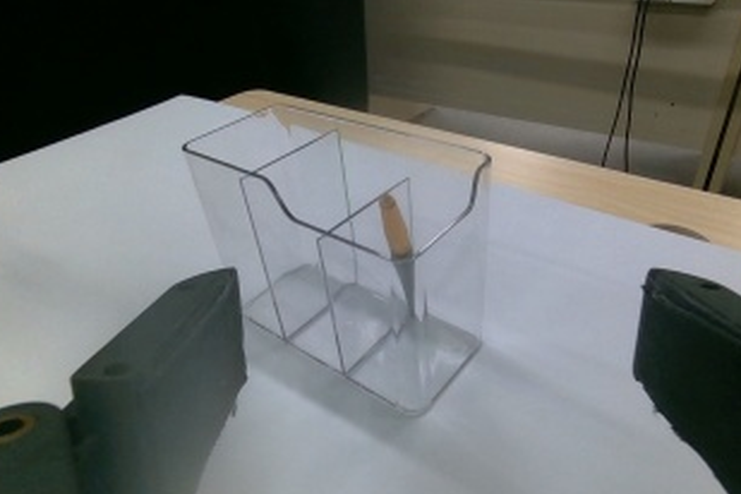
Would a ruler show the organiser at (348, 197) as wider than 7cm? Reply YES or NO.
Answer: YES.
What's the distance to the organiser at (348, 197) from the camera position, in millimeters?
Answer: About 268mm from the camera.
